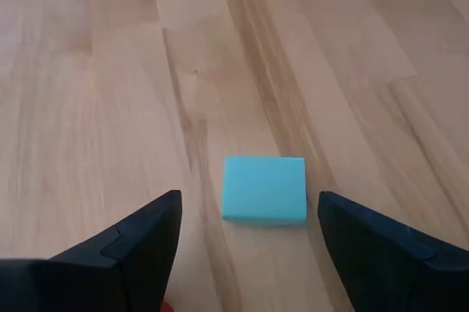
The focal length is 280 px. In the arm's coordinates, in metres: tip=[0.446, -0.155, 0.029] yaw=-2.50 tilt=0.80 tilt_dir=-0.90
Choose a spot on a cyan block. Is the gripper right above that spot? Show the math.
Cyan block: at (265, 188)
Spot straight below the gripper: (249, 215)
Gap right in the picture ≈ 0.008 m
Gap up in the picture ≈ 0.012 m
Picture right, in the arm's axes = (cos(yaw), sin(yaw)) = (cos(-2.50), sin(-2.50)) = (-0.801, -0.598)
Picture up, in the arm's axes = (-sin(yaw), cos(yaw)) = (0.598, -0.801)
Move = gap right × picture right + gap up × picture up = 0.008 × (-0.801, -0.598) + 0.012 × (0.598, -0.801) = (0.001, -0.014) m
New position = tip + move = (0.446, -0.155) + (0.001, -0.014) = (0.447, -0.169) m
Length of the move = √(0.001² + (-0.014)²) = 0.014 m
Lined up (within 0.02 m)? 0.014 < 0.02, so yes
